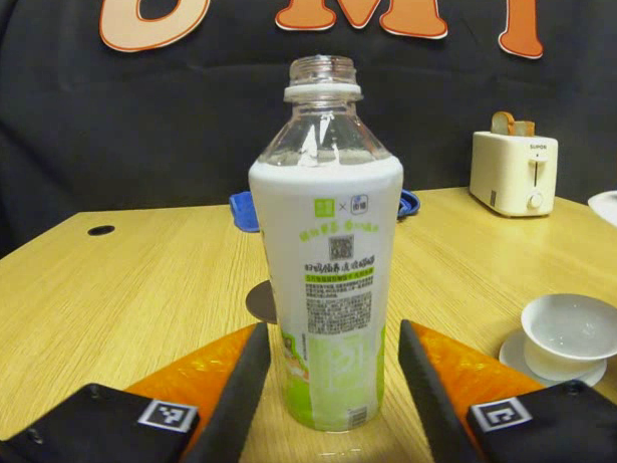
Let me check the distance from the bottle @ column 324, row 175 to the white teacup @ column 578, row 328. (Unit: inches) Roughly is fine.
My estimate is 8 inches.
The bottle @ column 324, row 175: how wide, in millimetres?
roughly 46 millimetres
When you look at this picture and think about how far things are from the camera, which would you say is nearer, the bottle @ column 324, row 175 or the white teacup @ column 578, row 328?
Pretty sure it's the bottle.
